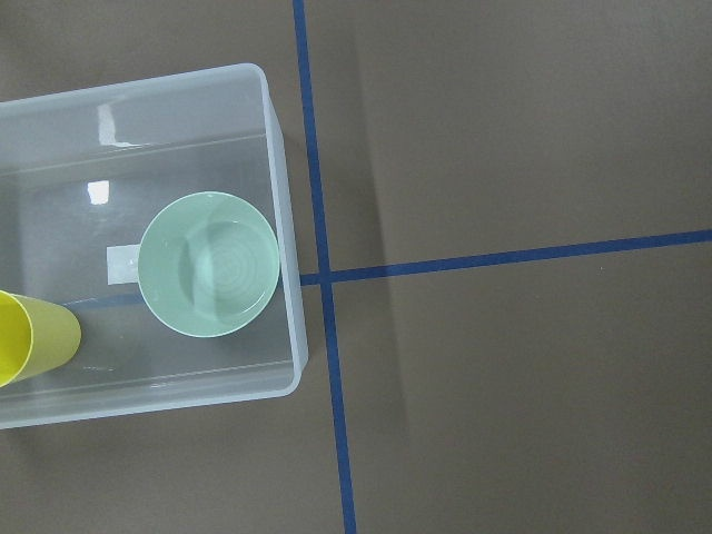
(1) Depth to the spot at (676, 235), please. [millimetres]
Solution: The spot at (676, 235) sits about 450 mm away.
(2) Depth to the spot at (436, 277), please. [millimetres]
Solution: The spot at (436, 277) sits about 459 mm away.
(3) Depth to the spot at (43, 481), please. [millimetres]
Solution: The spot at (43, 481) sits about 463 mm away.
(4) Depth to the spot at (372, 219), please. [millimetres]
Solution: The spot at (372, 219) sits about 467 mm away.
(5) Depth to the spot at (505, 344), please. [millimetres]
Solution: The spot at (505, 344) sits about 450 mm away.
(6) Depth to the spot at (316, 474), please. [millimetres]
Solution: The spot at (316, 474) sits about 450 mm away.
